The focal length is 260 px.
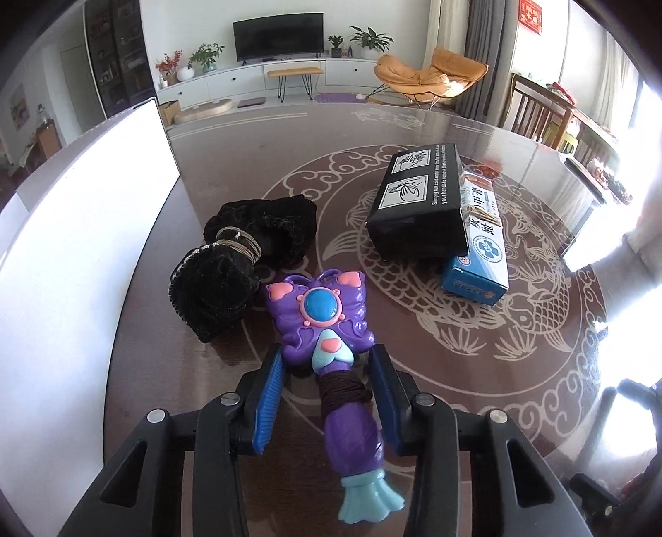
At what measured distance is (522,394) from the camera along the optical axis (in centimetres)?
11.1

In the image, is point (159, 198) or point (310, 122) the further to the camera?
point (310, 122)

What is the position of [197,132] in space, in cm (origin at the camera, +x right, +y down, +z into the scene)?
(-20.5, -25.1, 32.1)

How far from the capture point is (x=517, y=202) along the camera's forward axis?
218 mm

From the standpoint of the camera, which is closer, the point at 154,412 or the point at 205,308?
the point at 154,412

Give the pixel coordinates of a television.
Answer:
(278,30)

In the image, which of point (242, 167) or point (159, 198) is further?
point (242, 167)

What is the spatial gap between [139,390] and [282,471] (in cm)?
9.6

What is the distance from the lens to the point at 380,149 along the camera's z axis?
26.0cm

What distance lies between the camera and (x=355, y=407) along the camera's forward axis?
91mm

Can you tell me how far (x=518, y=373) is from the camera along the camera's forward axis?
0.390 ft

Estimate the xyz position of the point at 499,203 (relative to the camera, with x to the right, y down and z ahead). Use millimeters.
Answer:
(186, -89, 213)

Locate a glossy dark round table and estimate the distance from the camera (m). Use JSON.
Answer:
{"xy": [476, 372], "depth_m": 0.122}

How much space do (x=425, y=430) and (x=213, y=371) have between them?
0.11m

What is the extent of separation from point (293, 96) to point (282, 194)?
100.32 inches

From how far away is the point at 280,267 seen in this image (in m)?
0.16

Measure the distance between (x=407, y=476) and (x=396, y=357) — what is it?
65 millimetres

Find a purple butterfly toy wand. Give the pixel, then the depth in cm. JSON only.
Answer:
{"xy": [331, 351], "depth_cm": 10.7}

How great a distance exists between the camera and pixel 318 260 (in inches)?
6.55

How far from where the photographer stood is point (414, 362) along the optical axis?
12.8cm
